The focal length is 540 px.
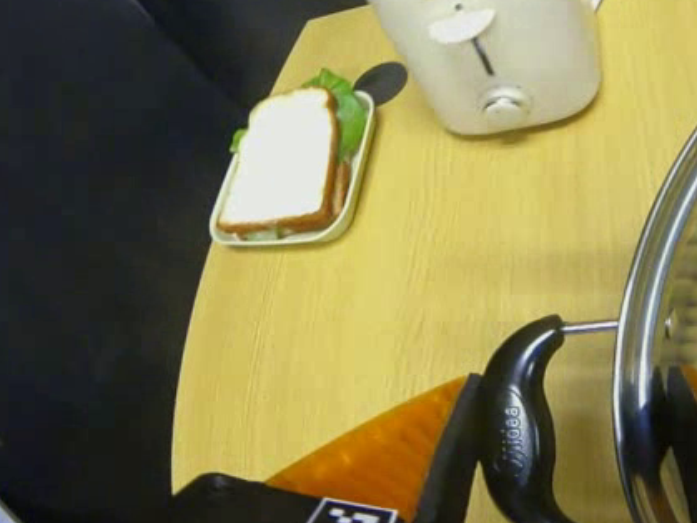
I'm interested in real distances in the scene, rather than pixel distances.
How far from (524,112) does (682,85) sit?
4.72 inches

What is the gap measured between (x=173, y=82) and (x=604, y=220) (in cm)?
59.5

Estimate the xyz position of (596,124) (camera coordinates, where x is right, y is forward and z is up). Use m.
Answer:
(0.164, 0.317, 0.104)

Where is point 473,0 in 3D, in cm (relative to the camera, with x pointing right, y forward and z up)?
(5.7, 24.4, 15.4)

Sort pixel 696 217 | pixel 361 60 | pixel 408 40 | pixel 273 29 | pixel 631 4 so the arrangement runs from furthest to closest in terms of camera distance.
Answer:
1. pixel 273 29
2. pixel 361 60
3. pixel 631 4
4. pixel 408 40
5. pixel 696 217

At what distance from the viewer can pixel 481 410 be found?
0.137 metres

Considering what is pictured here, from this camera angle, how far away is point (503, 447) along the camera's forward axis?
0.432 ft

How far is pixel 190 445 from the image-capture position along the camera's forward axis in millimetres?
380

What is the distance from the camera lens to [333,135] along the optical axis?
389 millimetres

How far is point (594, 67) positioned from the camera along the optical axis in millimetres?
297

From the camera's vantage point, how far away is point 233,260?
0.435 meters

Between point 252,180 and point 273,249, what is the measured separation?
0.060 meters

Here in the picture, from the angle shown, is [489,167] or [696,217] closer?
[696,217]

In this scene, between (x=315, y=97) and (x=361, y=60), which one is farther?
(x=361, y=60)

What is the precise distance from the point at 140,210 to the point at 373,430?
63.3cm

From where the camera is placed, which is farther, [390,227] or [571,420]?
[390,227]

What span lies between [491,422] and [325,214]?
9.98 inches

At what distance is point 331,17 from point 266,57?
16.4 cm

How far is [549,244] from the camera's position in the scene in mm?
301

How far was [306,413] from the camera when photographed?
34.0cm

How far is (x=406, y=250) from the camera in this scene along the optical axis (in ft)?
1.162

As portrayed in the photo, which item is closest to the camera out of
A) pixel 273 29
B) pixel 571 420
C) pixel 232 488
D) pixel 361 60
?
pixel 232 488

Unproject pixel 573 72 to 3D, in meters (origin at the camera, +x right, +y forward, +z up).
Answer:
(0.135, 0.289, 0.134)
